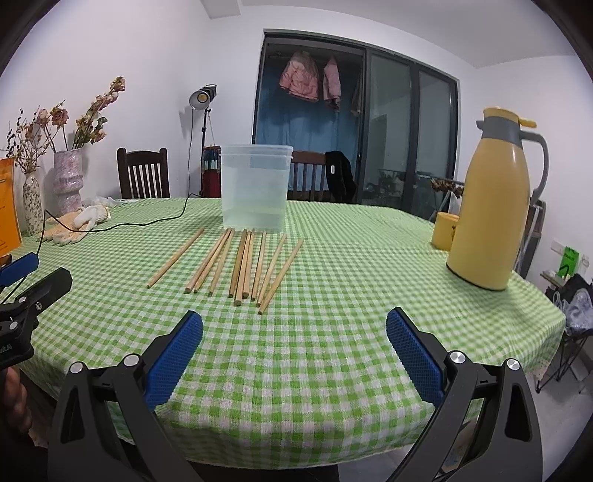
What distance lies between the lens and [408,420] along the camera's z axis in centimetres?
10.8

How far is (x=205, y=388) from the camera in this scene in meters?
0.130

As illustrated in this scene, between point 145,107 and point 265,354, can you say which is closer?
point 265,354

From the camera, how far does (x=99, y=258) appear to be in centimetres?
28.5

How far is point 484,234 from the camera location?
0.886 feet

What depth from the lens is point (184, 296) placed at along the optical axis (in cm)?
23.4

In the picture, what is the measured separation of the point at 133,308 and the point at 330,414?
217mm

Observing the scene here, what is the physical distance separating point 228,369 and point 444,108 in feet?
10.136

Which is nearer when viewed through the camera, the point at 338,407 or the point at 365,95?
the point at 338,407

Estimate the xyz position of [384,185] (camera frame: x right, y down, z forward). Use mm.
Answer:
(980, -654, 2310)

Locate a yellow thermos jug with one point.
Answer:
(493, 208)

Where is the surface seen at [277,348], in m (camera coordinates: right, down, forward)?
(-0.015, 0.087, 0.179)

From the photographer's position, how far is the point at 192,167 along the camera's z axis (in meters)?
1.791

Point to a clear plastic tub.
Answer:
[255,187]

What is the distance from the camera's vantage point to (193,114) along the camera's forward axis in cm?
161.3

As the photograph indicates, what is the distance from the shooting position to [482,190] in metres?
0.265

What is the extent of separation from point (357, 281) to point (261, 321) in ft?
0.490

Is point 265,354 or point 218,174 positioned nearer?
point 265,354

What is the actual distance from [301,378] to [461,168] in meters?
3.002
